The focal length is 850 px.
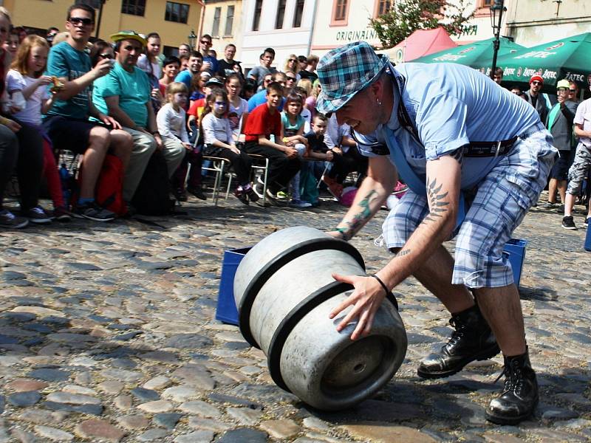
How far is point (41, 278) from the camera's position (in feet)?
17.7

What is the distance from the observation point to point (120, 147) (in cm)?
842

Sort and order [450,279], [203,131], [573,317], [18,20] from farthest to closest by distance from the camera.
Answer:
1. [18,20]
2. [203,131]
3. [573,317]
4. [450,279]

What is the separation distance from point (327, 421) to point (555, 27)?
26.2 m

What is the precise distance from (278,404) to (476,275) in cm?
97

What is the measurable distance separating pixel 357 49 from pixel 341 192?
343 inches

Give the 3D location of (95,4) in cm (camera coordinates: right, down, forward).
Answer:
(-598, -649, 2533)

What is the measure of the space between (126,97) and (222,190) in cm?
310

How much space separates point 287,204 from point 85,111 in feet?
11.3

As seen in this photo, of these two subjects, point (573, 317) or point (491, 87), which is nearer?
point (491, 87)

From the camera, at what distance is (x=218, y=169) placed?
10.4 metres

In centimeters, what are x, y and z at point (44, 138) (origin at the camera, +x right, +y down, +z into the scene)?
(-236, -78, 797)

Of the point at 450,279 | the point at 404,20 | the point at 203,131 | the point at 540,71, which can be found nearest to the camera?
the point at 450,279

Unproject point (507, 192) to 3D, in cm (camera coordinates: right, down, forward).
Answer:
(88, -12, 353)

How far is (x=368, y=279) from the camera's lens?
313 centimetres

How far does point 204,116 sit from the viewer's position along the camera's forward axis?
1127 centimetres

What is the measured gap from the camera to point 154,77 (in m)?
11.3

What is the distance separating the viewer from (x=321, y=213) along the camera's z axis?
10656 mm

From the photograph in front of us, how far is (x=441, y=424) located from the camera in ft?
11.3

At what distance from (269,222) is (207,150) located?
214 cm

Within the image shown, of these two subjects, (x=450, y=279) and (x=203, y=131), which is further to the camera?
(x=203, y=131)

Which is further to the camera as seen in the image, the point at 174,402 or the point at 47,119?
the point at 47,119

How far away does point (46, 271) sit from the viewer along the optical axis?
565 centimetres
